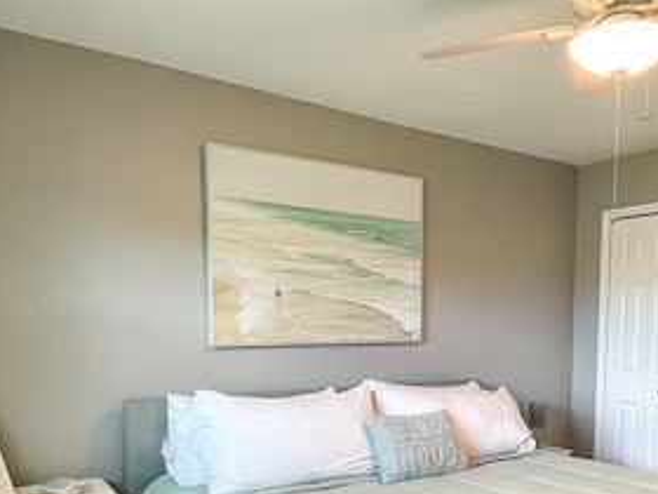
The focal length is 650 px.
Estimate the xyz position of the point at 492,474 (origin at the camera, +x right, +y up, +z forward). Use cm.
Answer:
(69, -96, 258)

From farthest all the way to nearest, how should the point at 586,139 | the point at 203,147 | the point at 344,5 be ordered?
the point at 586,139, the point at 203,147, the point at 344,5

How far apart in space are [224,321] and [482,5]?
1.64 meters

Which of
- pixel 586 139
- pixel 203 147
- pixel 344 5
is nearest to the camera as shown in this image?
pixel 344 5

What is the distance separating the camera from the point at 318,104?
3361mm

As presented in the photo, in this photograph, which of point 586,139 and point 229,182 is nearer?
point 229,182

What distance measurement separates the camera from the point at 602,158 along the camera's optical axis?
13.6 feet

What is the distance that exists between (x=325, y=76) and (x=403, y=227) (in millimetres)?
892

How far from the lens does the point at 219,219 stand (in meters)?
3.02

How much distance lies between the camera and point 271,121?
3232 mm

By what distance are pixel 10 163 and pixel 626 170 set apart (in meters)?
3.30

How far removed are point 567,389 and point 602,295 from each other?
66cm

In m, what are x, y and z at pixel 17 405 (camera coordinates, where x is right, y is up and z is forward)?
(-1.16, -0.62, 2.56)

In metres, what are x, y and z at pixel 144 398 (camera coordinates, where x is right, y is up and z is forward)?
(-0.76, -0.65, 2.78)

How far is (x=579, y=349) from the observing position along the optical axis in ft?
13.5

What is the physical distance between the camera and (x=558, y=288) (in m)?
4.14

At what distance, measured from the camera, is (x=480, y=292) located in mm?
3810

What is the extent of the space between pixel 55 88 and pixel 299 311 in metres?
1.31

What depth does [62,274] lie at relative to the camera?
271 centimetres

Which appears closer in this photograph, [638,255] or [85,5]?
[85,5]

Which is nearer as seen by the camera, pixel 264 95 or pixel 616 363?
pixel 264 95

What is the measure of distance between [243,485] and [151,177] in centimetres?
135

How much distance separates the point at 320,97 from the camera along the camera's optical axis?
3.27 m
